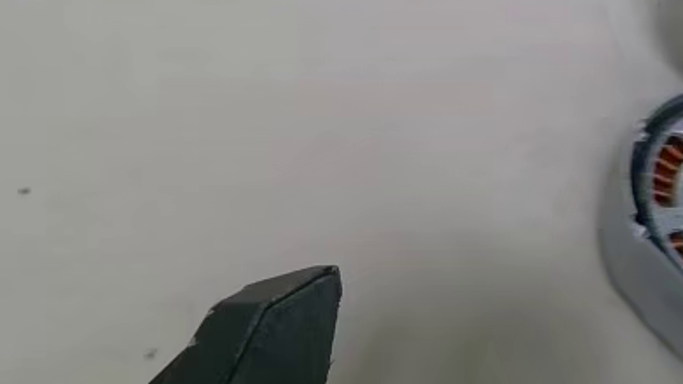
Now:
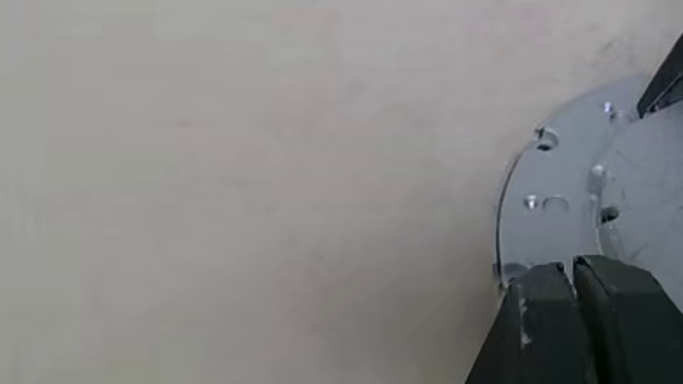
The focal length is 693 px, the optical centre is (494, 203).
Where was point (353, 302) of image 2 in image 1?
[424, 207]
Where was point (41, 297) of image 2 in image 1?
[177, 166]
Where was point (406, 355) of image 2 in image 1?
[463, 251]
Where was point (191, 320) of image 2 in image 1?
[295, 200]
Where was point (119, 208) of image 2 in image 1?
[242, 109]
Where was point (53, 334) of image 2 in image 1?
[186, 195]
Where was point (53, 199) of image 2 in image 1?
[189, 95]
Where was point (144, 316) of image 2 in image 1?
[258, 192]
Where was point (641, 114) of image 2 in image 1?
moved
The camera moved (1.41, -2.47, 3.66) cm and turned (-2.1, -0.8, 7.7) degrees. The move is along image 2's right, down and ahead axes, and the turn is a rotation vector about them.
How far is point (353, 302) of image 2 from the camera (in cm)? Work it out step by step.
In image 1: (424, 207)
Lens distortion: small
With the camera's turn undone = (424, 207) rotated by (2.1, 0.8, -7.7) degrees = (433, 190)
Parallax in y = 190 - 302 = -112 px
Pixels from centre = 190 - 203 = -13 px
Depth = (focal length * move down - pixels from centre * move ahead) / parallax = (693 * (-2.47) - (-13) * 3.66) / (-112) = (-1711.71 - (-47.58)) / (-112) = -1664.13 / (-112) = 14.9 cm
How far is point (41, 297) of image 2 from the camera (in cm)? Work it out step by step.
In image 1: (177, 166)
Lens distortion: too large to triangulate
Depth by eye ~ 14.2 cm
